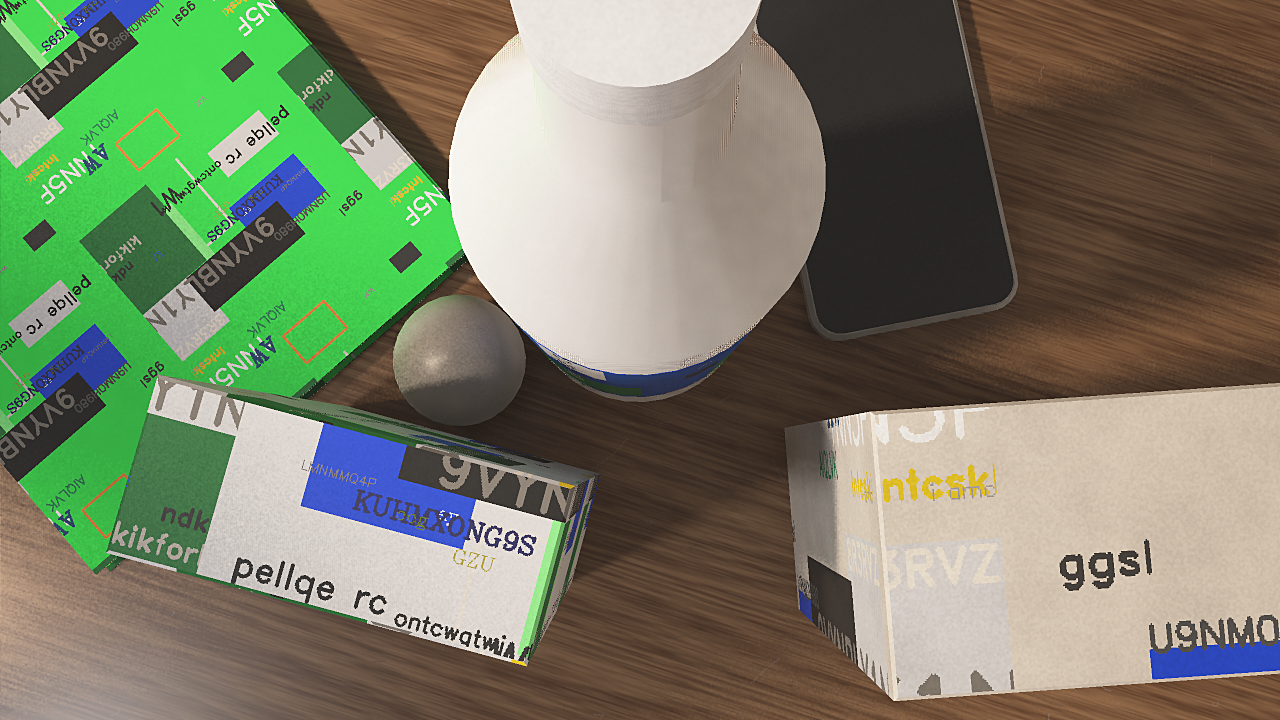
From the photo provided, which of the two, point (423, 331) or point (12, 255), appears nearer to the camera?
point (423, 331)

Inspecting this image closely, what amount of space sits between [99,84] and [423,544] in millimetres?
258

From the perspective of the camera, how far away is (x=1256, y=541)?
0.276 m

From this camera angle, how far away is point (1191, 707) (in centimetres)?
43.7

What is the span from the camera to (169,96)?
0.439m

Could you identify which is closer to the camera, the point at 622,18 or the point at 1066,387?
the point at 622,18

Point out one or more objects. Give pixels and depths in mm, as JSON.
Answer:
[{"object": "bottle", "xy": [637, 186], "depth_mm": 197}, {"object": "ball", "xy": [459, 360], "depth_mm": 402}]

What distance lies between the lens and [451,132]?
451 millimetres

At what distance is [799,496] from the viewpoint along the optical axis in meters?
0.414

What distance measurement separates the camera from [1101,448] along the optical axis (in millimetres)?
277

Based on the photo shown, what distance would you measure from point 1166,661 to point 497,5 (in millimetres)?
306

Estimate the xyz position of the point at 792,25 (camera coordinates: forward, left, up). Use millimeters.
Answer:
(445, -52, 115)

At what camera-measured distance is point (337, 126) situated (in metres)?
0.438

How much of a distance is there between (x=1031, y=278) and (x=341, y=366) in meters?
0.239

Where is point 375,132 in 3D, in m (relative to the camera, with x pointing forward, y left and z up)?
(0.438, 0.089, 0.077)

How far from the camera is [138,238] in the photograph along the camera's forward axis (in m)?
0.435

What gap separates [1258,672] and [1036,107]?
0.235 m

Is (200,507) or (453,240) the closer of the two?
(200,507)
